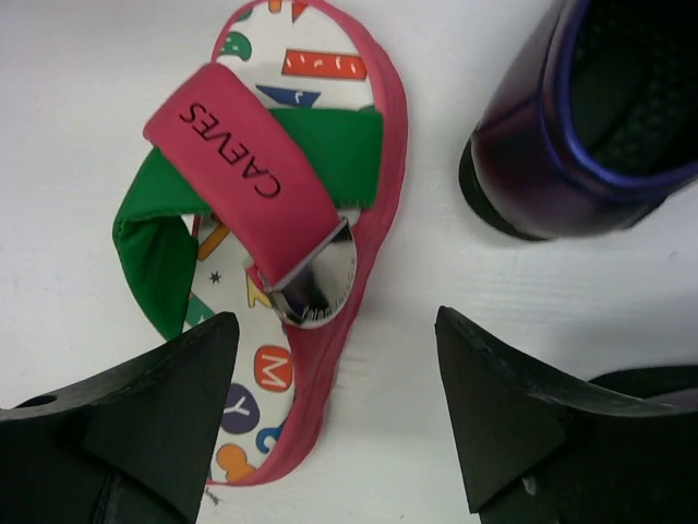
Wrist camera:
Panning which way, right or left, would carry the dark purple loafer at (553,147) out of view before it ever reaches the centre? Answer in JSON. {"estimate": "left"}
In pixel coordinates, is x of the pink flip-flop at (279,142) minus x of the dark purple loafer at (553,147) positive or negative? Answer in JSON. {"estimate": "negative"}
